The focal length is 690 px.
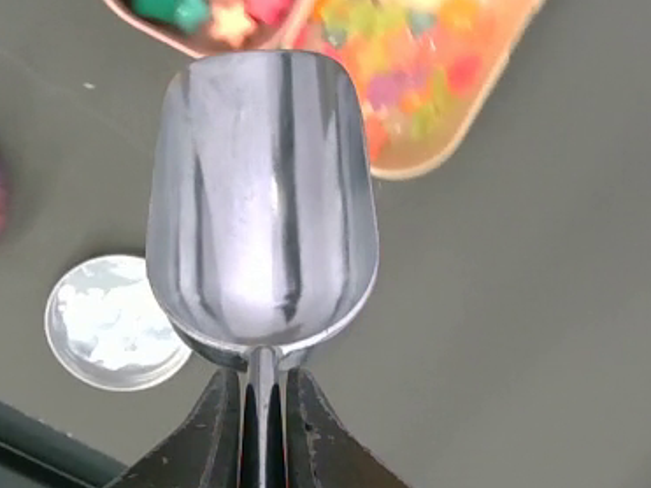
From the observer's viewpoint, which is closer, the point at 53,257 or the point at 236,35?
the point at 236,35

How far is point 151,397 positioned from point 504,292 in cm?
23.4

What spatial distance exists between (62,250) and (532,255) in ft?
0.937

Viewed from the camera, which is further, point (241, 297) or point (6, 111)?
point (6, 111)

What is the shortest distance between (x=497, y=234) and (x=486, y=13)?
0.131 m

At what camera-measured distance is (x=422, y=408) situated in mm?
463

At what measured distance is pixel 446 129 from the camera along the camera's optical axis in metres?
0.367

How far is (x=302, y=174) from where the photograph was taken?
0.152m

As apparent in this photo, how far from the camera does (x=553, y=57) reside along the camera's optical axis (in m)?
0.402

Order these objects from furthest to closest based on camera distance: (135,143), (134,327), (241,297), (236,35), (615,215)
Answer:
(615,215) > (134,327) > (135,143) > (236,35) > (241,297)

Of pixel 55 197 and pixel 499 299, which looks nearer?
pixel 55 197

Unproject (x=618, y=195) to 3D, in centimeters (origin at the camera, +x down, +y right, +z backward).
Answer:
(-2.9, 18.1, -43.7)

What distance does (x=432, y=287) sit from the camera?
435 mm

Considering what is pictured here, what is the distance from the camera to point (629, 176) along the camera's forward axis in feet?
1.425

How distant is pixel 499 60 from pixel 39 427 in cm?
34.8

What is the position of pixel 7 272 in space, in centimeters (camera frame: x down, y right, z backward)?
(1.7, -18.3, -38.4)

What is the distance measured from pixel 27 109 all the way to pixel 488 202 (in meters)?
0.268

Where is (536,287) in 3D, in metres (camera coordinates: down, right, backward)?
(0.028, 0.135, -0.448)

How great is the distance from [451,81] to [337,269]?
0.257 m

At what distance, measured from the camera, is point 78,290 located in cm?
39.0

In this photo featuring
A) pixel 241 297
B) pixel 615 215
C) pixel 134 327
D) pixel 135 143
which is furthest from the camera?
pixel 615 215

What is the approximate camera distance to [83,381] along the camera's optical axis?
1.326 ft

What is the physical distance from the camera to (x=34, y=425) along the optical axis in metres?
0.423
